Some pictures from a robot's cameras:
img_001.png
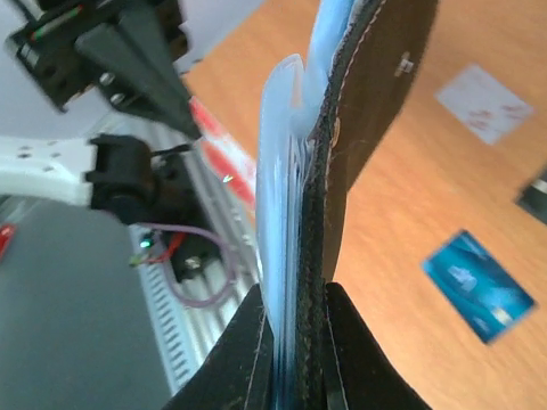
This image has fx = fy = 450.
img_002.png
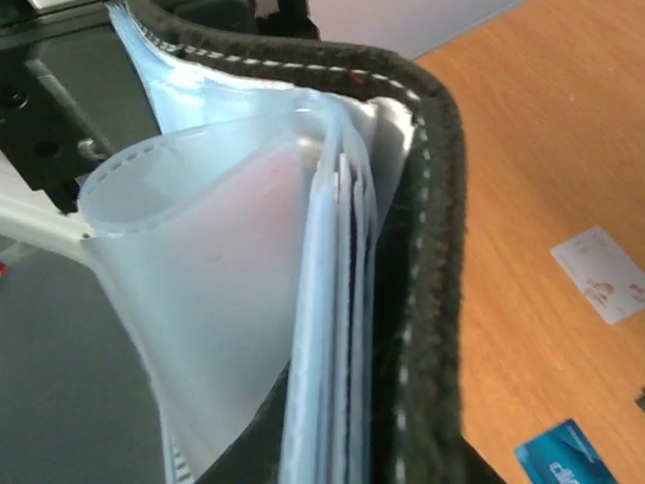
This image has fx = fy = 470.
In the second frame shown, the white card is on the right.
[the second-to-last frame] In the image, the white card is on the right.
